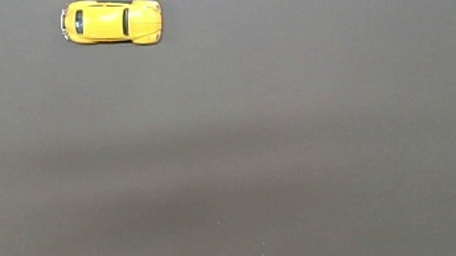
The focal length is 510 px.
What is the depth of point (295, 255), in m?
0.624
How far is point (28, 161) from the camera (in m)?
0.604
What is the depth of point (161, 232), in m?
0.619
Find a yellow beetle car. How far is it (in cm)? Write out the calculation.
Position in the image: (87, 20)
Opposite edges: (61, 22), (161, 22)
Apparent size = 161 - 61 = 100 px
True size: about 11.0 cm
Distance from the camera = focal length * true size / apparent size = 510 * 11.0 / 100 = 56.1 cm
